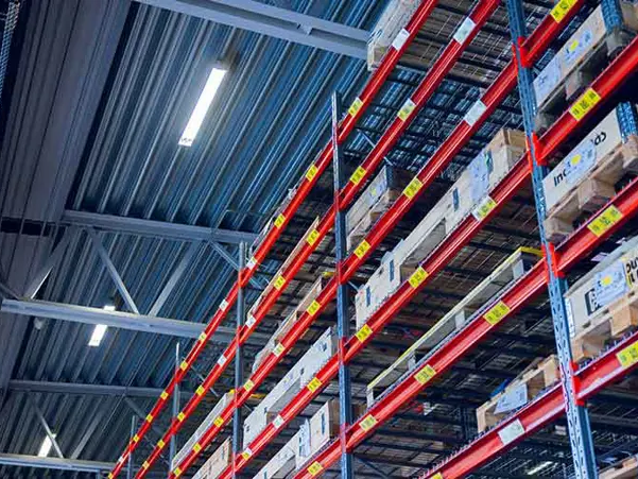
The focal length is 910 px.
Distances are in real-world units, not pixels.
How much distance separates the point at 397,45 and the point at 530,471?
4.68 metres

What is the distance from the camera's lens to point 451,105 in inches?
410

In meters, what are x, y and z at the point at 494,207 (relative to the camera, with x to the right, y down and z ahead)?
(1.40, -0.26, 7.22)

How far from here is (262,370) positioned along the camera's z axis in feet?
38.5

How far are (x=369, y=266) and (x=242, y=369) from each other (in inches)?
126

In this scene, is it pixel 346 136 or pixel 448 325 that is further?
pixel 346 136

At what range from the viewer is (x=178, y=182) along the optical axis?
14.7m

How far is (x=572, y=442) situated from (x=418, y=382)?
87.7 inches

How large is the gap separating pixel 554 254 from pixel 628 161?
35.5 inches

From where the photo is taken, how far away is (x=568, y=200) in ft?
20.9

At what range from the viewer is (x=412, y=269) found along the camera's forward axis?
8.48 meters

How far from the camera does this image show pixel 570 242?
249 inches

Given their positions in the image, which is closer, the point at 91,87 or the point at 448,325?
the point at 448,325

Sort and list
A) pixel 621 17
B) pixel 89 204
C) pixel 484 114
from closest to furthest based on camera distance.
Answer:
pixel 621 17 < pixel 484 114 < pixel 89 204

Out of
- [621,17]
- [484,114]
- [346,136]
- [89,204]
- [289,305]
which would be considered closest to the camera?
[621,17]

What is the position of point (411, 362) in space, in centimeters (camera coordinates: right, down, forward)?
(84, 113, 826)

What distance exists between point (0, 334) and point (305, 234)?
8.17 metres

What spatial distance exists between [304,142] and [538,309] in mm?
6738

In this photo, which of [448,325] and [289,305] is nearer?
[448,325]

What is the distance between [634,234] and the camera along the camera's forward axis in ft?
23.5

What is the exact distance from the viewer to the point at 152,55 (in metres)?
12.3

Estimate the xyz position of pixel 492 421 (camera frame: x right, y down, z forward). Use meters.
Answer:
(1.38, 1.45, 7.18)

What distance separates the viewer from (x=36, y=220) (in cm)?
1441
